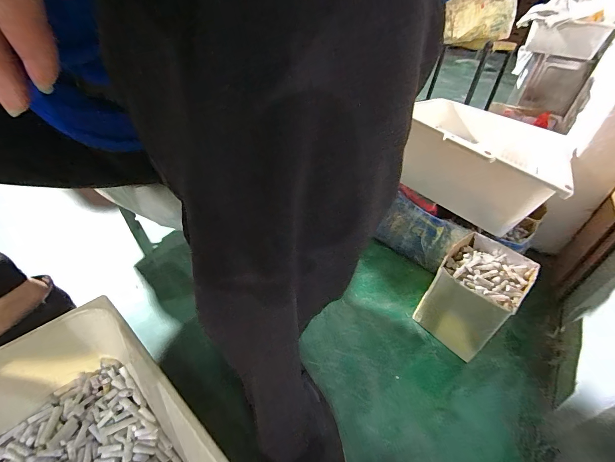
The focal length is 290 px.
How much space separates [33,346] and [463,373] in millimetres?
547

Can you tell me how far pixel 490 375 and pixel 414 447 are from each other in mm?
171

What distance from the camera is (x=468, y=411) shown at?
1.299ft

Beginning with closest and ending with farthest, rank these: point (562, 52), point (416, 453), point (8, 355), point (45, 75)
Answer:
1. point (45, 75)
2. point (8, 355)
3. point (416, 453)
4. point (562, 52)

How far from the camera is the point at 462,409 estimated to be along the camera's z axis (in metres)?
0.397

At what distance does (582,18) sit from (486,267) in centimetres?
134.7

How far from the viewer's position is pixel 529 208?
1.362 ft

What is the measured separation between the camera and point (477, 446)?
363mm

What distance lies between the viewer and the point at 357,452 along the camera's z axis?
13.45 inches

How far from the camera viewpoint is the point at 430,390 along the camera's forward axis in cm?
41.3

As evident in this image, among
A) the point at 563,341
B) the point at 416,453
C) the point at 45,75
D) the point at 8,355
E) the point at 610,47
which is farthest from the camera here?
the point at 610,47

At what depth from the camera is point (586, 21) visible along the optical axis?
3.646 ft

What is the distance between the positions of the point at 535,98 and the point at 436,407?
5.067 ft

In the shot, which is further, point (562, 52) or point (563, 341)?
point (562, 52)

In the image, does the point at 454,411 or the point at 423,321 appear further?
the point at 423,321

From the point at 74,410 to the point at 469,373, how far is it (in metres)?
0.511

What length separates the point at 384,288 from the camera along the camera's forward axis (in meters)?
0.538

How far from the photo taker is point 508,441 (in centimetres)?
36.9

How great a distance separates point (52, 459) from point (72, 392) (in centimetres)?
6.1

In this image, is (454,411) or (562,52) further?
(562,52)

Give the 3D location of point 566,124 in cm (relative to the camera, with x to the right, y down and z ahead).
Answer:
(104.7, -43.1, 117.6)

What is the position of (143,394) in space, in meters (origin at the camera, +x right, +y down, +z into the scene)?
(-0.191, 0.190, 0.341)

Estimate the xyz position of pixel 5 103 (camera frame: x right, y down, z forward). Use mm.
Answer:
(-126, -53, 121)
